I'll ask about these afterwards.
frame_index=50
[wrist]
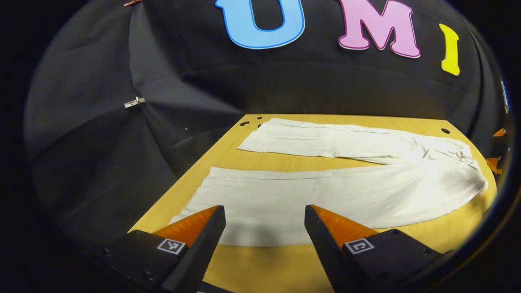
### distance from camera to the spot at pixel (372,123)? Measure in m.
~0.540 m

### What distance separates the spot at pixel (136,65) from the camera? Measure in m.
~0.513 m

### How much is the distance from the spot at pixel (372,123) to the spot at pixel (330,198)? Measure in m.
~0.446 m

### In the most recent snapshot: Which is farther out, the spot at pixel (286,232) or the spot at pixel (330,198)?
the spot at pixel (330,198)

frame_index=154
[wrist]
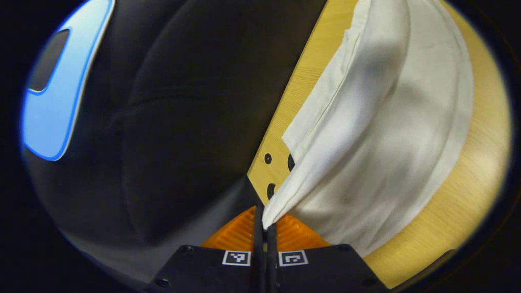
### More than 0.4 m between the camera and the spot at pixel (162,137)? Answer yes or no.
no

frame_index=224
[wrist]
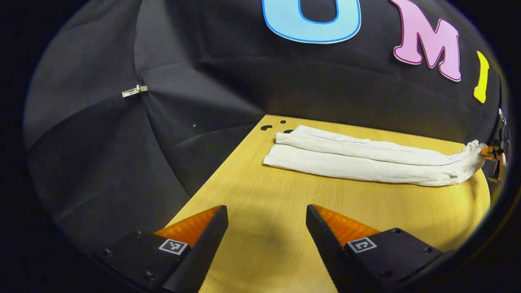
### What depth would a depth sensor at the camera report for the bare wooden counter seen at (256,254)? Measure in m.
~0.209 m

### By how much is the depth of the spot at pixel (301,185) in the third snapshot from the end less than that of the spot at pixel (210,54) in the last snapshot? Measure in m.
0.134 m

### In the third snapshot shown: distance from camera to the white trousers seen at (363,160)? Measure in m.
~0.396 m

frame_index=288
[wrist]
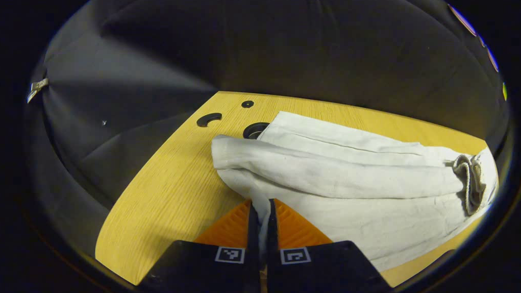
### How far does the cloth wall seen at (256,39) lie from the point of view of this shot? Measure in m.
~0.192 m

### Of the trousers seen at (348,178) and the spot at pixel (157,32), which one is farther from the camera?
the spot at pixel (157,32)

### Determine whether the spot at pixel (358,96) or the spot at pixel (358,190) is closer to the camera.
the spot at pixel (358,190)

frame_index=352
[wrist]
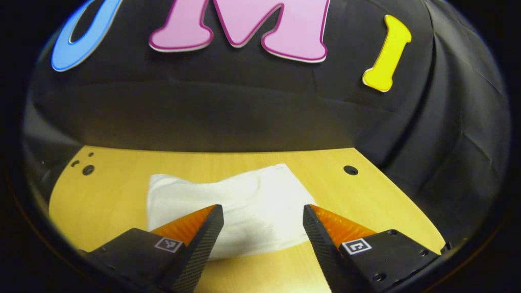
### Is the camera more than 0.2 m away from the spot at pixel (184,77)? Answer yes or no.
yes

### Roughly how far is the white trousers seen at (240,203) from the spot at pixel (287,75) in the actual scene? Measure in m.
~0.314 m

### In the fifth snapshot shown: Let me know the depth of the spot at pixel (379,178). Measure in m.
~0.463 m

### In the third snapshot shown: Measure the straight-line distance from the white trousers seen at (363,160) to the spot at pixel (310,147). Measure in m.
~0.164 m

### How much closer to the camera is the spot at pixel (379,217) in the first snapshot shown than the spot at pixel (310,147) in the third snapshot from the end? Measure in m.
0.241 m

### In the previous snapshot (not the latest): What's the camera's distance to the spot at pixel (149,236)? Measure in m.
~0.105 m

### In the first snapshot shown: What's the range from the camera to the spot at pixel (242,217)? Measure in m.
~0.297 m

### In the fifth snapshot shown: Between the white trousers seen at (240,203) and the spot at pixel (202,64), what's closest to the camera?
the spot at pixel (202,64)

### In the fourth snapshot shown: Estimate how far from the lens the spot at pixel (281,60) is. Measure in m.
~0.221 m

